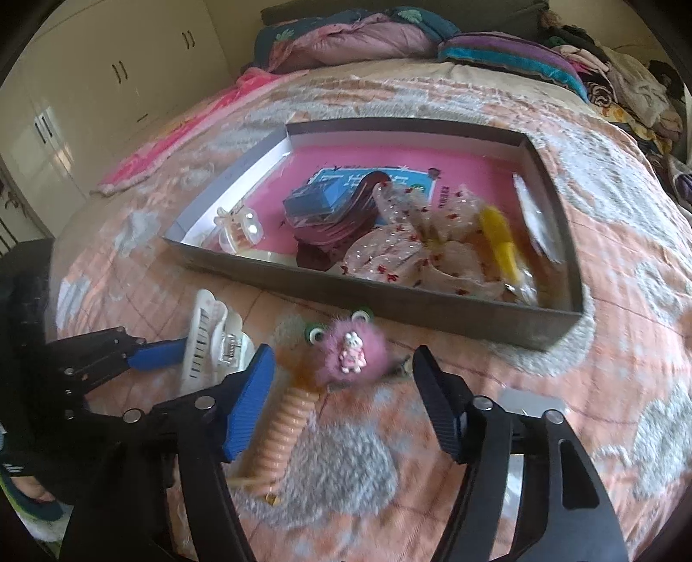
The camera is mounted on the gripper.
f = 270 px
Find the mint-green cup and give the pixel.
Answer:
No mint-green cup in view, so I can't say.
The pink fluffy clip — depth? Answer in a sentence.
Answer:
The camera is separated from the pink fluffy clip by 11.6 cm.
